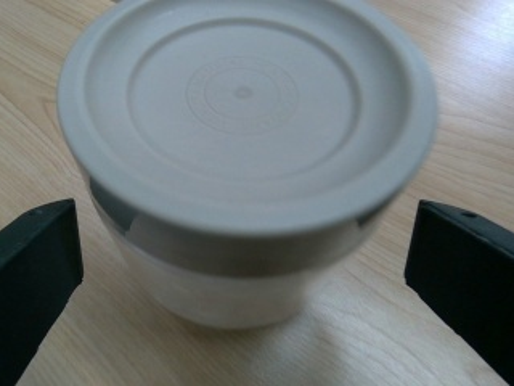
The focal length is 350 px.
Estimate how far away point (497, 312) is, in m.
0.068
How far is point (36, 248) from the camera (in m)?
0.071
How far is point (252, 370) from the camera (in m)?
0.121
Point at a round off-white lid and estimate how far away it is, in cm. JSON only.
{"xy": [248, 106], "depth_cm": 7.7}
